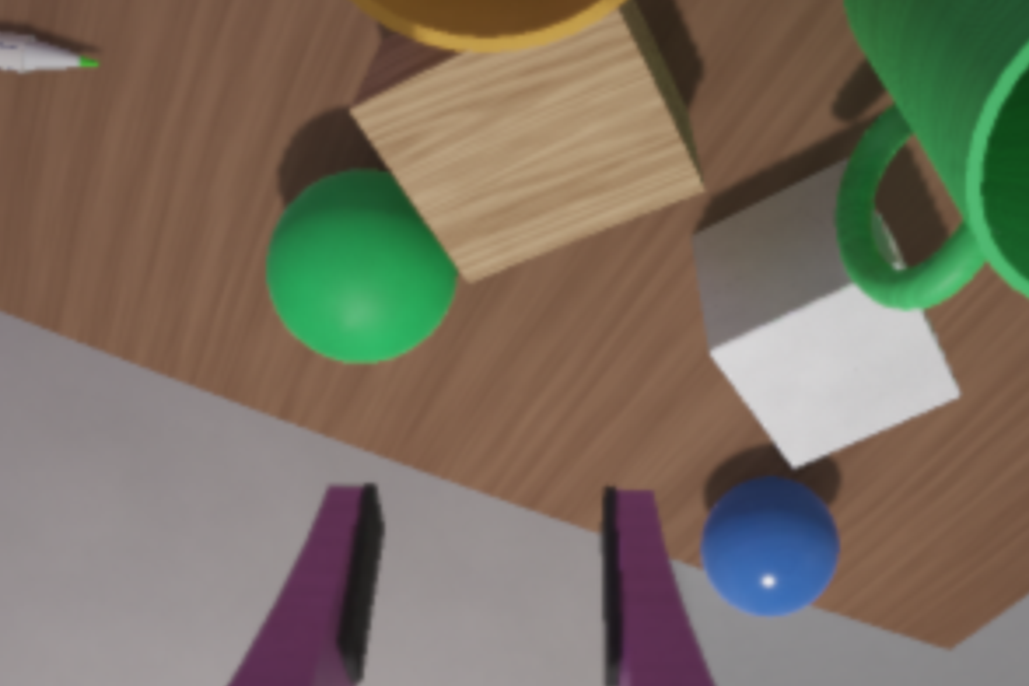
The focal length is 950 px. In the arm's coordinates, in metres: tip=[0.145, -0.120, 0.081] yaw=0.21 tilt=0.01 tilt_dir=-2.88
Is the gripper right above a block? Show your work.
Block: at (530, 138)
Spot straight below the gripper: (523, 142)
Gap right in the image ≈ 0.001 m
Gap up in the image ≈ 0.002 m
Image right, in the arm's axes = (cos(yaw), sin(yaw)) = (cos(0.21), sin(0.21)) = (0.978, 0.208)
Image up, in the arm's axes = (-sin(yaw), cos(yaw)) = (-0.208, 0.978)
Move = gap right × image right + gap up × image up = 0.001 × (0.978, 0.208) + 0.002 × (-0.208, 0.978) = (0.001, 0.002) m
New position = tip + move = (0.145, -0.120) + (0.001, 0.002) = (0.146, -0.118) m
Length of the move = √(0.001² + 0.002²) = 0.002 m
Lined up (within 0.02 m)? 0.002 < 0.02, so yes
